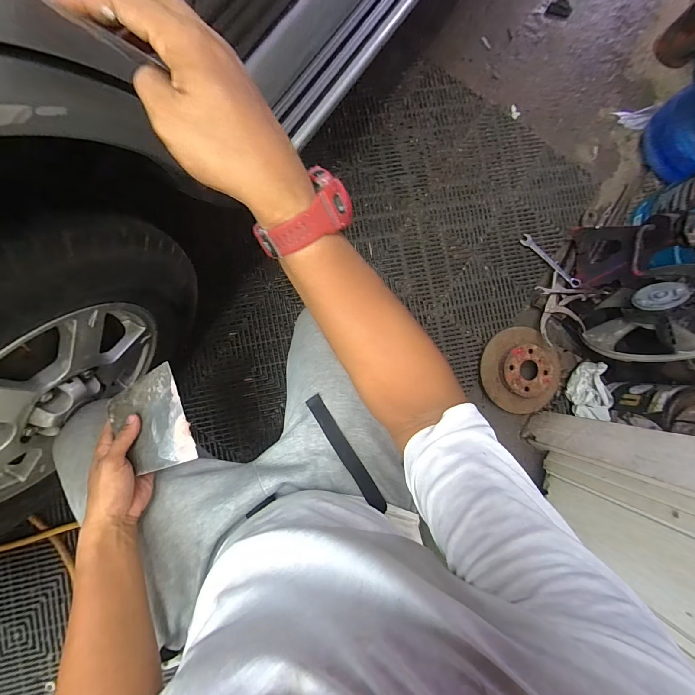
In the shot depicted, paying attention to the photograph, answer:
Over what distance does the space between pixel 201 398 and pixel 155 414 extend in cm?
40.9

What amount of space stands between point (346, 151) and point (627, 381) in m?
0.973

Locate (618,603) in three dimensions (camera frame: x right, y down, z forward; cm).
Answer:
(16.1, 15.2, 20.1)

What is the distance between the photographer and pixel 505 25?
1005 mm

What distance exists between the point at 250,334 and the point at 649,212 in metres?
1.112

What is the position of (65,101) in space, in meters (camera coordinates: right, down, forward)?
(-0.212, -0.185, 0.255)

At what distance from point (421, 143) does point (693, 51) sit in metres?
0.829

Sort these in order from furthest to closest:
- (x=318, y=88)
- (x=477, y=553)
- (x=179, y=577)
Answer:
(x=318, y=88) > (x=179, y=577) > (x=477, y=553)

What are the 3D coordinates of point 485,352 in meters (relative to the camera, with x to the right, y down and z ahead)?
(0.368, 0.014, 0.907)

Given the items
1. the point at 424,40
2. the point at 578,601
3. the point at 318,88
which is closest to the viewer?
the point at 578,601

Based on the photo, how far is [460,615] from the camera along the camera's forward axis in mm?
216

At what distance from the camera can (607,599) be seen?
0.664 feet

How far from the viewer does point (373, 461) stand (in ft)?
1.723

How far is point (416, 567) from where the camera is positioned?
0.299m

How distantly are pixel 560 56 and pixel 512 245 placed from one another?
607 millimetres

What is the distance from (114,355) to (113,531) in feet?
0.978

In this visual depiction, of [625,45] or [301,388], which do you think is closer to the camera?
[301,388]

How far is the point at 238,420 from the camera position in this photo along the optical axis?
0.866 m

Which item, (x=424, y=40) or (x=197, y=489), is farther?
(x=424, y=40)

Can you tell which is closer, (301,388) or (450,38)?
(301,388)

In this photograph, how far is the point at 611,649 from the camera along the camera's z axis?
17.9 centimetres

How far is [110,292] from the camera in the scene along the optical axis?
1.577ft

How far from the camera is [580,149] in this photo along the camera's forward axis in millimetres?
980
